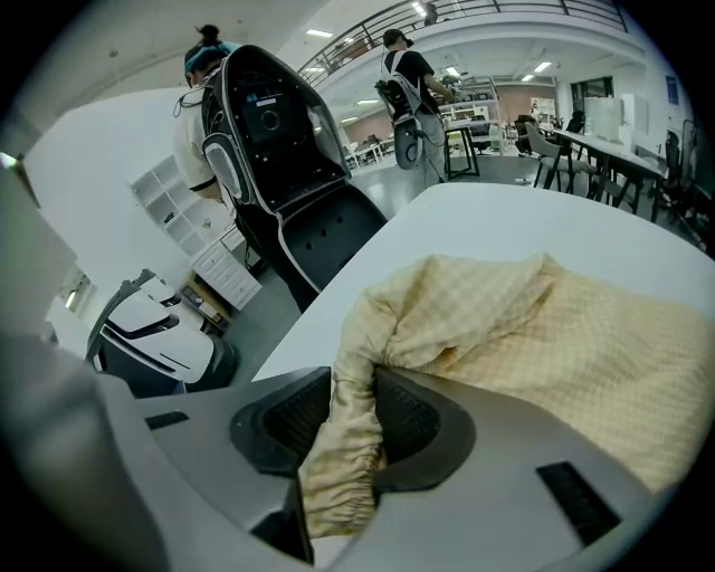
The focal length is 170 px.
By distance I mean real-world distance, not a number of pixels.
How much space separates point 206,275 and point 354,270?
1982 mm

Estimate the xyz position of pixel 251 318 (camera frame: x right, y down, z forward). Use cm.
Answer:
(-107.9, 39.2, 161.2)

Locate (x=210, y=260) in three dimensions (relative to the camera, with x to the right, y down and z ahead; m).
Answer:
(-1.517, -0.224, 1.469)

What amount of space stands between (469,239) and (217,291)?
2157 mm

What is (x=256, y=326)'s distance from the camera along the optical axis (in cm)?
151.0

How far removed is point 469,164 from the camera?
2083 millimetres

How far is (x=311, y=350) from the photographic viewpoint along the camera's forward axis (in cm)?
16.8

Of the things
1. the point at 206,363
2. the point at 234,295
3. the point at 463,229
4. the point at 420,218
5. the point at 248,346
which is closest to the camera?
the point at 463,229

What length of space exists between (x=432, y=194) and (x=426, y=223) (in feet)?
0.408

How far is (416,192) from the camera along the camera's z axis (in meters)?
2.279

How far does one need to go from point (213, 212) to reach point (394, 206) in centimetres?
239.7

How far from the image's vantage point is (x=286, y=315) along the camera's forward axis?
1463 mm

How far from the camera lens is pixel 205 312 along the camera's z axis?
1431 millimetres

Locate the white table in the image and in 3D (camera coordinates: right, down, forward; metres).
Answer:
[503,218], at (0.222, -0.095, 0.195)

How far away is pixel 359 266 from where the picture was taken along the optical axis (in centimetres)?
23.2

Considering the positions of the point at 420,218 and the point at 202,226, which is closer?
the point at 420,218

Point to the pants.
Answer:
(536, 334)

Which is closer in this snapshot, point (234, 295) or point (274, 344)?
point (274, 344)

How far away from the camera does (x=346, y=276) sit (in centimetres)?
22.8
